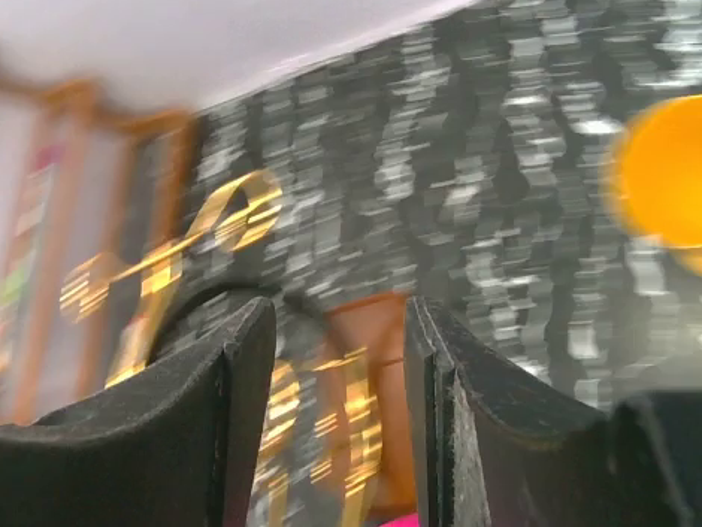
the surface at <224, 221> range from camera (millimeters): 818
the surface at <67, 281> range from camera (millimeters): 923
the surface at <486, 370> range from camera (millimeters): 94
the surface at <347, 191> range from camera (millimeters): 680
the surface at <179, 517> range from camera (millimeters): 66
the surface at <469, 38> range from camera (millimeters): 605
